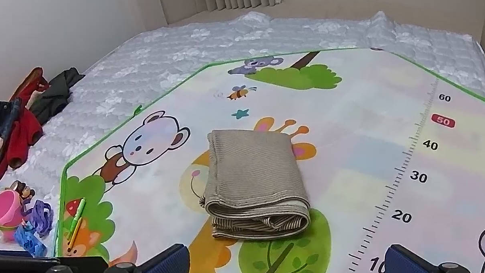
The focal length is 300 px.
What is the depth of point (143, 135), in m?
0.71
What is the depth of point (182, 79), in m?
0.92
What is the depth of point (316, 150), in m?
0.58
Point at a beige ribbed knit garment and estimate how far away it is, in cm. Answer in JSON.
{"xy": [254, 192], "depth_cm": 44.1}
